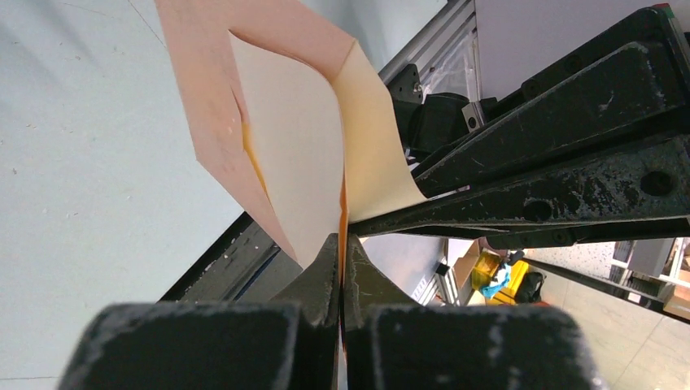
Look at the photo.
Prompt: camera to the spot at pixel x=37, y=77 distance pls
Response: about 22.7 cm

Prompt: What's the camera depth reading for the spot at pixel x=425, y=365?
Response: about 3.0 cm

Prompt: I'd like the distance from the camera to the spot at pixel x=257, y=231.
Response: about 39.5 cm

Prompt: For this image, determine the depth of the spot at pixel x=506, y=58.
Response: about 66.0 cm

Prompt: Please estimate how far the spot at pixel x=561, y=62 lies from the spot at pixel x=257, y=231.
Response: about 33.5 cm

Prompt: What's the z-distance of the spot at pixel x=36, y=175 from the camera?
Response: about 24.0 cm

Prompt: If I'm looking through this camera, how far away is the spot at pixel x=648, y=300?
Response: about 342.9 cm

